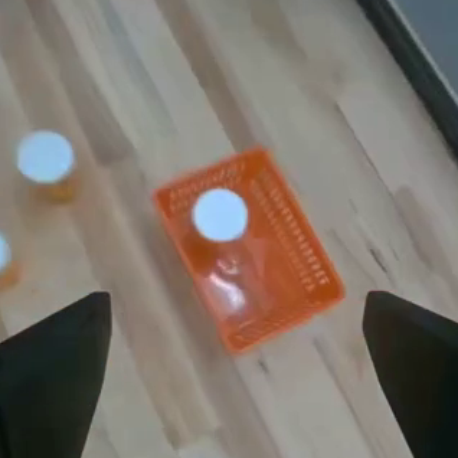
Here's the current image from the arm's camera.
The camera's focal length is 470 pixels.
how wide would u say the white cap at [219, 209] is
Measure in meters.
0.044

Camera distance of the orange basket, in meters?
0.439

Say the depth of the white cap at [219, 209]. Measure in meters.
0.384

